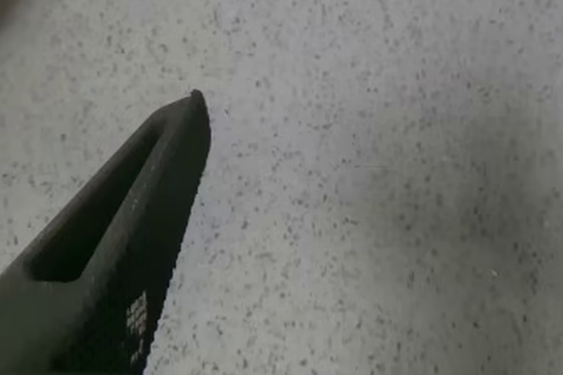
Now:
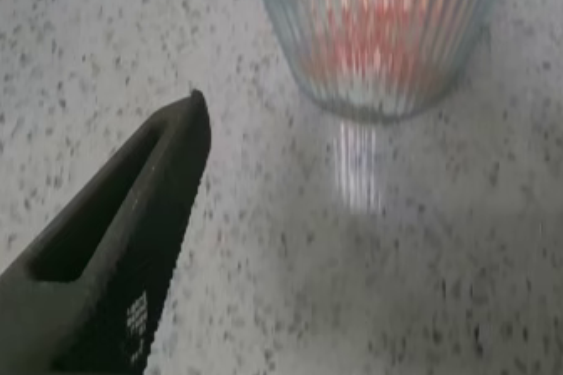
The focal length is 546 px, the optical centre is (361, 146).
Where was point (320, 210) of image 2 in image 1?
out of view
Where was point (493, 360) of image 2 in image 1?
out of view
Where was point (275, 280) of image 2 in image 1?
out of view
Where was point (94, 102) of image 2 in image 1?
out of view
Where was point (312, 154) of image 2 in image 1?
out of view
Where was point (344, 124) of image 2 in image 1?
out of view
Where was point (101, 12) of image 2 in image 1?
out of view
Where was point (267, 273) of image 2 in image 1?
out of view
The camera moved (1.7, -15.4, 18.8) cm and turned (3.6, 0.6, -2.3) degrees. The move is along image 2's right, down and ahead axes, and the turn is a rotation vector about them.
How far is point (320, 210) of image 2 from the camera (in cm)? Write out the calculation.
In image 1: out of view, so can't triangulate
Depth ≈ 19.6 cm
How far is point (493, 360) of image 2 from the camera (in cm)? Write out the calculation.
In image 1: out of view, so can't triangulate
Depth ≈ 17.6 cm
